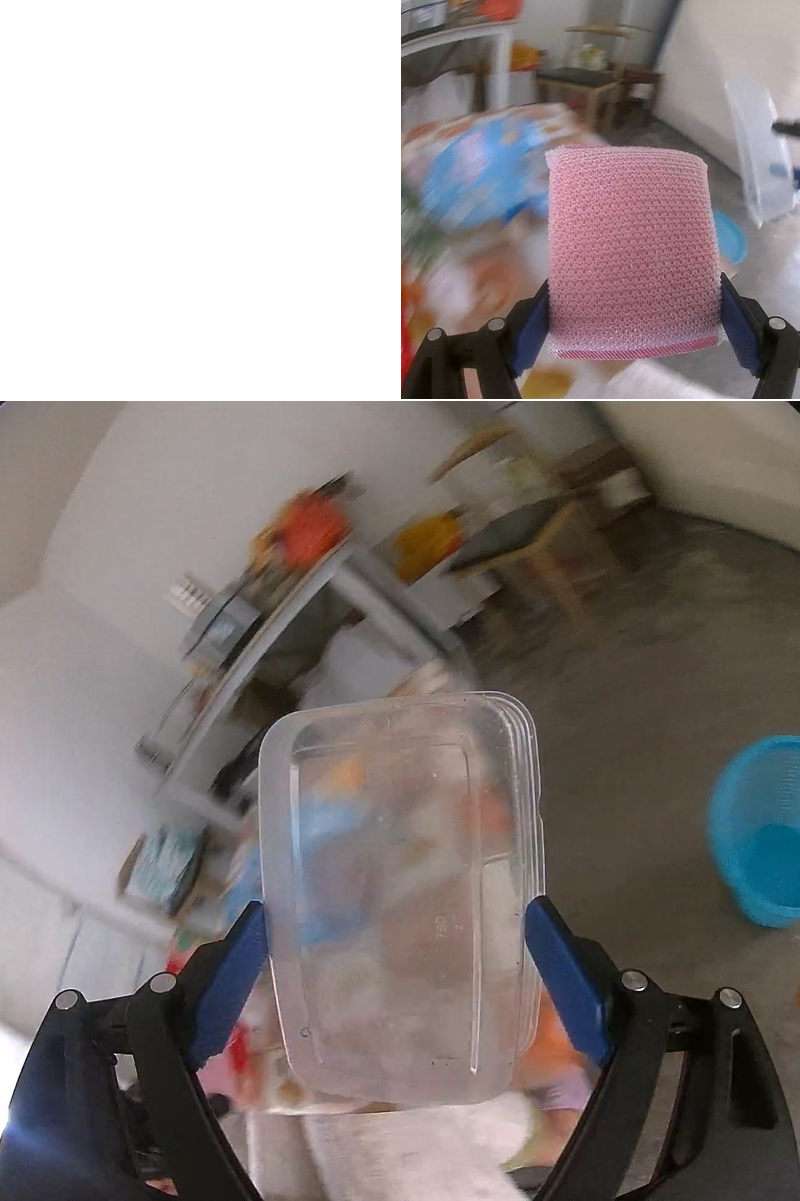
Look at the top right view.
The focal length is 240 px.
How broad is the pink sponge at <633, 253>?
About 7.2 centimetres
